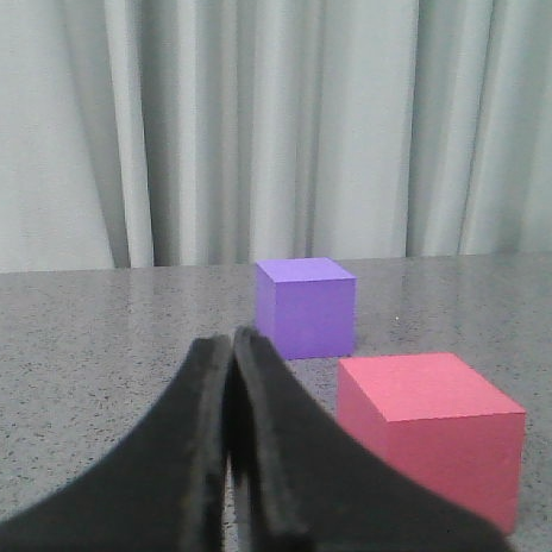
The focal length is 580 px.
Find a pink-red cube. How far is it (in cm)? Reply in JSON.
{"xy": [422, 409], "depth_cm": 23.9}
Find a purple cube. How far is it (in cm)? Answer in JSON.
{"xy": [303, 295], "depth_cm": 41.5}
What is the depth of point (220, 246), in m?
0.719
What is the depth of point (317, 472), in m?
0.068
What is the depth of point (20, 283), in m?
0.610
